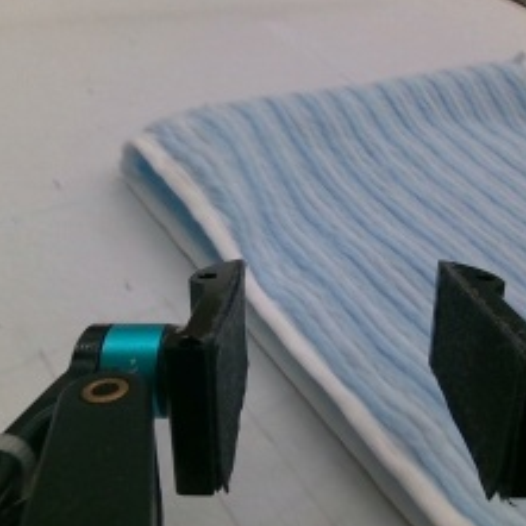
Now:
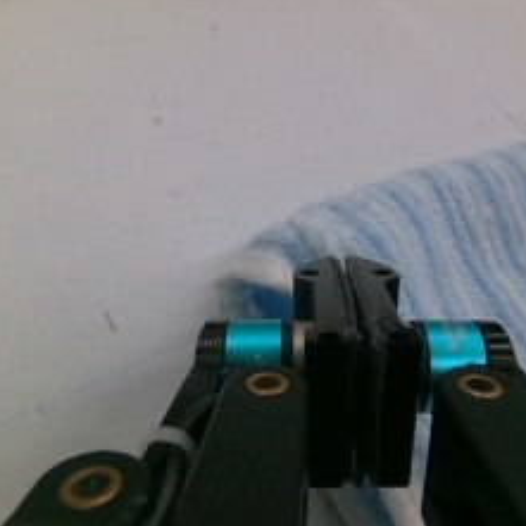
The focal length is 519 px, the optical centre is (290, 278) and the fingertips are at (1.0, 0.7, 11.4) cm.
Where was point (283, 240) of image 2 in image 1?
[163, 133]
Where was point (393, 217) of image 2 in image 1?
[239, 123]
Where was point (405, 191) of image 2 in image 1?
[250, 108]
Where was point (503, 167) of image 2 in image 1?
[321, 95]
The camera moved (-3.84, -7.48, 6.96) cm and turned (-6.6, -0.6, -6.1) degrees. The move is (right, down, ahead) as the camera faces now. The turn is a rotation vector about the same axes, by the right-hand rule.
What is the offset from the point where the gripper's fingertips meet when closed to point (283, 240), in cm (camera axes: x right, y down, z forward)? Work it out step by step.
Same point in image 1: (163, 133)
Lens distortion: small
Corrected for the turn = (163, 133) rotated by (6.6, 0.6, 6.1) degrees = (184, 53)
Parallax in y = 53 − 240 = -187 px
Pixels from centre = 53 − 278 = -225 px
Depth = (focal length × move down − pixels from centre × move ahead) / parallax = (519 × (-7.48) − (-225) × 6.96) / (-187) = (-3882.12 − (-1566)) / (-187) = -2316.12 / (-187) = 12.4 cm
Right of the camera = (x − centre x) × depth / focal length = (283 − 290) × 12.4 / 519 = -0.2 cm
Down from the camera = (y − centre y) × depth / focal length = (240 − 278) × 12.4 / 519 = -0.9 cm
Offset = (right, down, depth) − fingertips = (-0.2, -0.9, 12.4) − (1.0, 0.7, 11.4) = (-1.2, -1.6, 1.0) cm
Between the fingers? maybe
